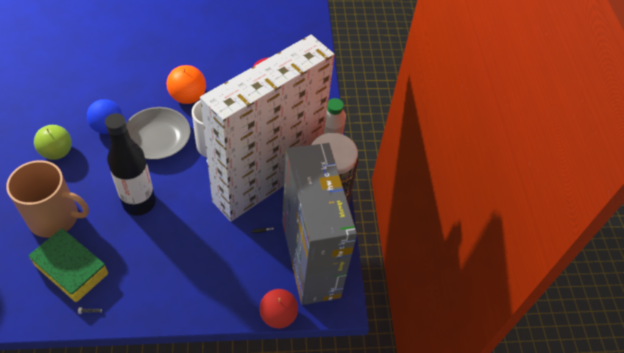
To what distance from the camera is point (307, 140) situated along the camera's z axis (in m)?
1.13

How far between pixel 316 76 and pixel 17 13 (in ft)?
2.66

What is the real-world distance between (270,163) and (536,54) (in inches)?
18.30

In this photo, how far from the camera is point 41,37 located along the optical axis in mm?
1370

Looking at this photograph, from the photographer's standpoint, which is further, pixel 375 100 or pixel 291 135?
pixel 375 100

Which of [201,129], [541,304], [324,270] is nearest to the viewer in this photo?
[324,270]

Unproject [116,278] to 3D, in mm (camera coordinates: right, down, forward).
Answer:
(-330, 172, 1059)

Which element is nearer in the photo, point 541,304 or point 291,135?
point 291,135

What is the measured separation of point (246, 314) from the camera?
1.04 meters

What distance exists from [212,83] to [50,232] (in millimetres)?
451

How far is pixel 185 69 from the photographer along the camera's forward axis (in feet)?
4.09

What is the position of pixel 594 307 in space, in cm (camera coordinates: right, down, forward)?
(88.1, 40.8, 195.5)

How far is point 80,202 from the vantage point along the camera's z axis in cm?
104.7

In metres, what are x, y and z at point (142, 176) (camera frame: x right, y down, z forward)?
(-0.285, 0.001, 1.053)

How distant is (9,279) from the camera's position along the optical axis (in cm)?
104.6

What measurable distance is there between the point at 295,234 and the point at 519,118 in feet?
1.29

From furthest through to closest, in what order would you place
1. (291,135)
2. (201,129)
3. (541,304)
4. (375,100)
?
(375,100) > (541,304) > (201,129) > (291,135)

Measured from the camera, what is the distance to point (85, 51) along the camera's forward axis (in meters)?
1.35

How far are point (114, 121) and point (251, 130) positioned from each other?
20.9cm

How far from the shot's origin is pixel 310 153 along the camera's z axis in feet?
3.15

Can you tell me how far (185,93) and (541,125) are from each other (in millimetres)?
680

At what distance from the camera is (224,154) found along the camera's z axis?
97.3 centimetres

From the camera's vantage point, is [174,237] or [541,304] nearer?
[174,237]
